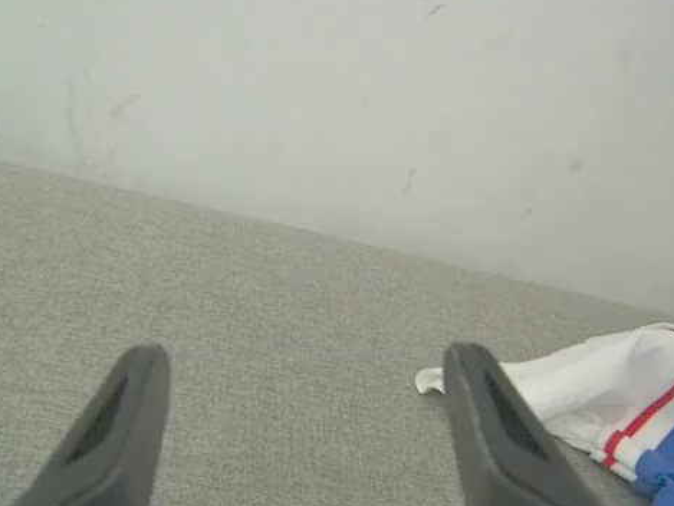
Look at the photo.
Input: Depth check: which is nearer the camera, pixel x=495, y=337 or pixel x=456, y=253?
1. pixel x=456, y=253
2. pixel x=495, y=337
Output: 2
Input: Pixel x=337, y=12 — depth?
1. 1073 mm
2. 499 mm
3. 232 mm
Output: 2
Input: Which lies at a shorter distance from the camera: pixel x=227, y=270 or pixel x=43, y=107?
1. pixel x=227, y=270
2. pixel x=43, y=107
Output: 1
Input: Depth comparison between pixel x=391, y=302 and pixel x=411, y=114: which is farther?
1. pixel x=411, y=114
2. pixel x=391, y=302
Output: 1
